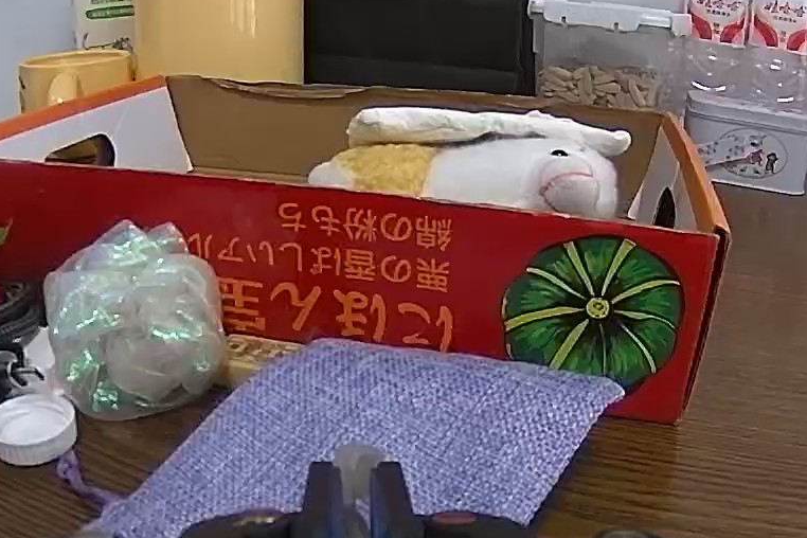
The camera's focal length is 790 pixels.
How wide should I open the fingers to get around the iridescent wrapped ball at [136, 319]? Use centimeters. 5.6
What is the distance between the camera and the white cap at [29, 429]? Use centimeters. 23.5
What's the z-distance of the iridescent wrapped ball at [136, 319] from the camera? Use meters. 0.240
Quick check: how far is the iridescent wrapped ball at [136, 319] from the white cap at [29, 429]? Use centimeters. 5.1
